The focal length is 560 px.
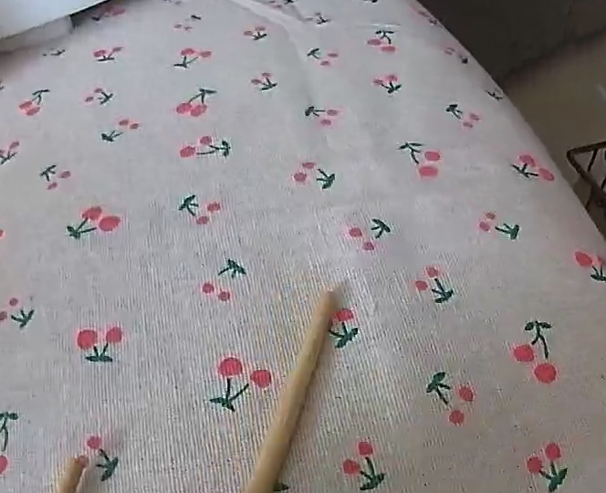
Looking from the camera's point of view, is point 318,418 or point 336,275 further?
point 336,275

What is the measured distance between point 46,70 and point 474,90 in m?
0.186

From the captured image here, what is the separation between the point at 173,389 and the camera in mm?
139

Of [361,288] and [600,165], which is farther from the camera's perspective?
[600,165]

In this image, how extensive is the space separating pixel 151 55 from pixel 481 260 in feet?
0.543

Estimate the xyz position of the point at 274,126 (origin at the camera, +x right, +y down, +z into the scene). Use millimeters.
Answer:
(-9, -44, 201)

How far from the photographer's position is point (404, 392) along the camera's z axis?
0.449ft

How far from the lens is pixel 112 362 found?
5.69 inches

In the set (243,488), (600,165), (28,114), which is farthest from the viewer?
(600,165)

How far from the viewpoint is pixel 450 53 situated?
0.234 meters

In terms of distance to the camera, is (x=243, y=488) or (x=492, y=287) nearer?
(x=243, y=488)

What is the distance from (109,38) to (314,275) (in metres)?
0.171

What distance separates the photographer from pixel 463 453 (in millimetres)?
126

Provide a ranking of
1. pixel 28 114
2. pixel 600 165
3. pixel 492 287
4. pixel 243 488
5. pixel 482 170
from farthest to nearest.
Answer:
pixel 600 165, pixel 28 114, pixel 482 170, pixel 492 287, pixel 243 488

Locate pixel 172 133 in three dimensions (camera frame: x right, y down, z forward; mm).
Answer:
(-46, -43, 201)

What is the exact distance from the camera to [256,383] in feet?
0.458

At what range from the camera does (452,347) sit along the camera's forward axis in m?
0.144

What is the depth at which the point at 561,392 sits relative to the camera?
5.32 inches

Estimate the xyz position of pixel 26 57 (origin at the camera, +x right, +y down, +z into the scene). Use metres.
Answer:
(-0.131, -0.104, 0.249)

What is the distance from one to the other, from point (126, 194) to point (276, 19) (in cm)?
12.2

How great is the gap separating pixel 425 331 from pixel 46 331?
0.354 feet

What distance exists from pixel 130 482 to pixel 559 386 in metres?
0.114

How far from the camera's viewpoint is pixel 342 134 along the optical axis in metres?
0.197
